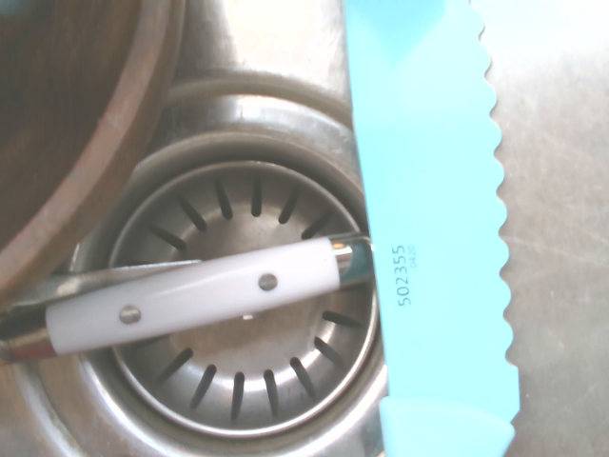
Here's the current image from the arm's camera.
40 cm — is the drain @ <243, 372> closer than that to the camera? yes
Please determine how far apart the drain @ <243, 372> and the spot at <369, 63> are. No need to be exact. 10 cm
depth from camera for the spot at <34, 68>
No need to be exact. 14 cm
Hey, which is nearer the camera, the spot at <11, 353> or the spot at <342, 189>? the spot at <11, 353>
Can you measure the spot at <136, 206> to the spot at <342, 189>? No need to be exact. 6 cm
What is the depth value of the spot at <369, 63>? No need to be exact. 16 cm
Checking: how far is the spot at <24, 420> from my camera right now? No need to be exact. 15 cm
